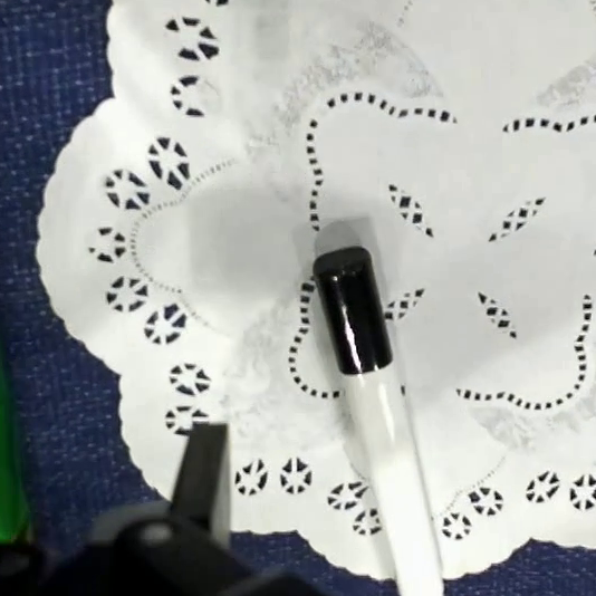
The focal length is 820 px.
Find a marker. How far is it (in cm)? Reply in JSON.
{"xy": [383, 440], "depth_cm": 26.4}
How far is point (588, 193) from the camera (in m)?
0.248
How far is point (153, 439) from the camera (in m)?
0.263
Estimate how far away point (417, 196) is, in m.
0.242
